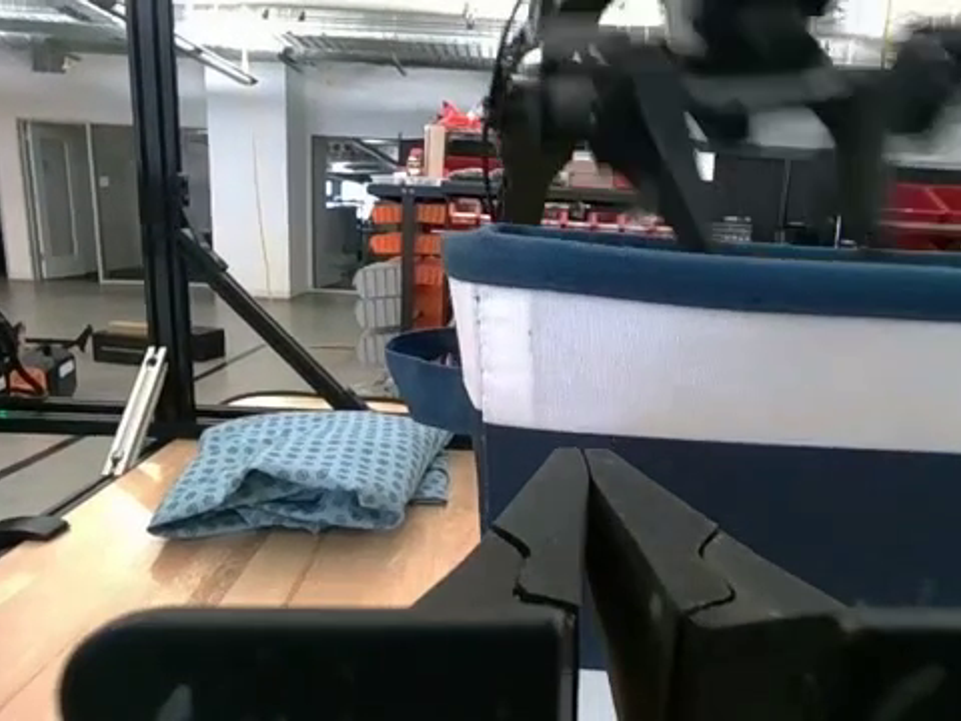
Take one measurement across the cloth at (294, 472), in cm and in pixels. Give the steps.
Actual span: about 24.3 cm
Edge pixels: (181, 477), (445, 466)
Span in the image = sqrt((445 - 181)^2 + (477 - 466)^2) = 264 px
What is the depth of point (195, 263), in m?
0.703
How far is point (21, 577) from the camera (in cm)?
45.9
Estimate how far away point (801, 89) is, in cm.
25.2
